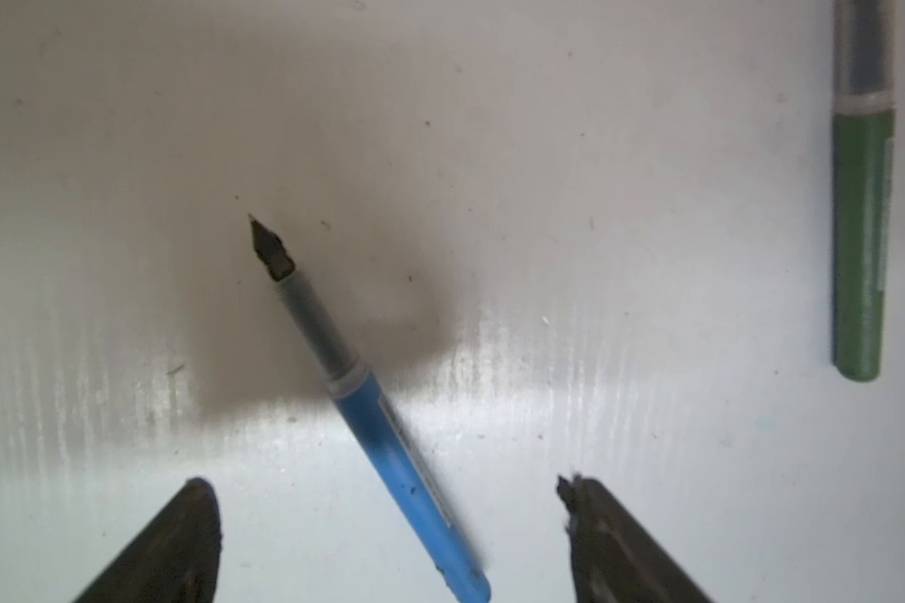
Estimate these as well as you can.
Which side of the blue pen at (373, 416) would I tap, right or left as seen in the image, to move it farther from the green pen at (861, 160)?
Right
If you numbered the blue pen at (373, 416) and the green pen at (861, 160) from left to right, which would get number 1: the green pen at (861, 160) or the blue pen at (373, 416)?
The blue pen
